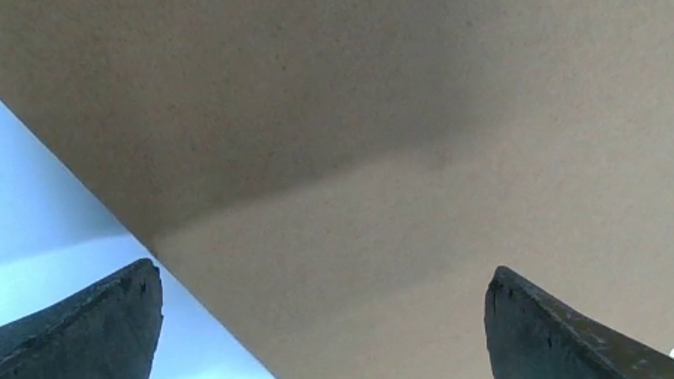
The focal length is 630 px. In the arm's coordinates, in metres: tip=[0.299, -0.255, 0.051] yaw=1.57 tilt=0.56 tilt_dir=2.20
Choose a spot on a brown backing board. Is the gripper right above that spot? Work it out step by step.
Brown backing board: pixel (394, 70)
Going straight down, the gripper lands at: (288, 227)
Gap right in the image ≈ 0.027 m
Gap up in the image ≈ 0.040 m
Image right, in the arm's axes = (cos(yaw), sin(yaw)) = (cos(1.57), sin(1.57)) = (0.001, 1.000)
Image up, in the arm's axes = (-sin(yaw), cos(yaw)) = (-1.000, 0.001)
Move = gap right * image right + gap up * image up = 0.027 * (0.001, 1.000) + 0.040 * (-1.000, 0.001) = (-0.040, 0.027) m
Target = tip + move = (0.299, -0.255) + (-0.040, 0.027) = (0.259, -0.228) m
Length of the move = sqrt((-0.040)^2 + 0.027^2) = 0.048 m
Lined up (within 0.02 m)? 0.048 >= 0.02, so no
